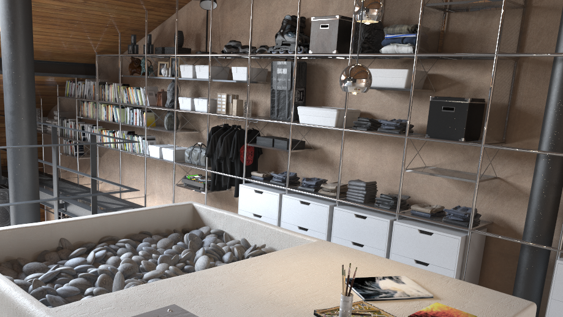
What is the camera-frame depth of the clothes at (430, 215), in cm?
410.8
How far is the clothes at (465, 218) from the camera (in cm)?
390.7
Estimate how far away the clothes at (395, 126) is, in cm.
419.3
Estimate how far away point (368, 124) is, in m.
4.381
